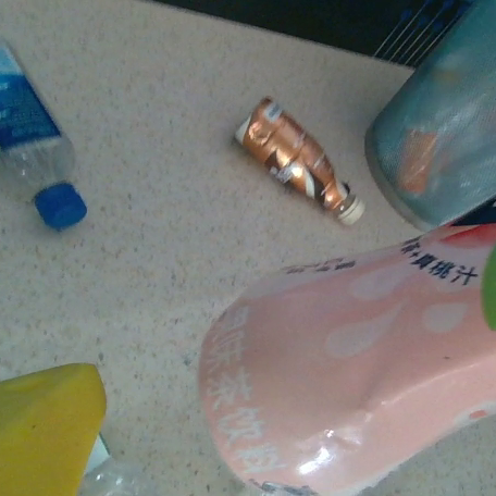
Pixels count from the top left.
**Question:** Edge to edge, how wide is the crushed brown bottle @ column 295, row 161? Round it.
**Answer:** about 5 cm

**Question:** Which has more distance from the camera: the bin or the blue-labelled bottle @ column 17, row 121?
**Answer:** the bin

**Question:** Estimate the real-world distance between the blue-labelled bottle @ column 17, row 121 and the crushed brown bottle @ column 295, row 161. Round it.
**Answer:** about 24 cm

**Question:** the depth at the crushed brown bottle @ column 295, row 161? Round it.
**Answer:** about 44 cm

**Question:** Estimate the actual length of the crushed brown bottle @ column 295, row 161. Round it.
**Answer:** about 16 cm

